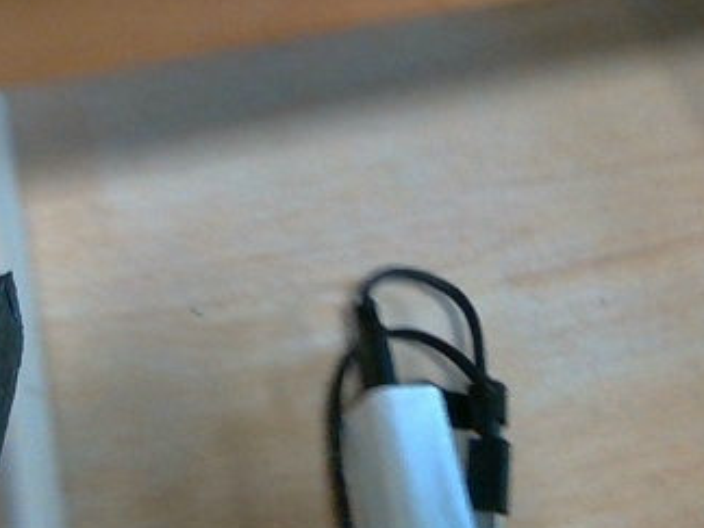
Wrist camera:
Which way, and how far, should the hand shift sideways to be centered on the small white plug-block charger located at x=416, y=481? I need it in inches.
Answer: 1.2 in to the right
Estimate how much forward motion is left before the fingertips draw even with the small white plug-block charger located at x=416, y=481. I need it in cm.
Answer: 8.0 cm
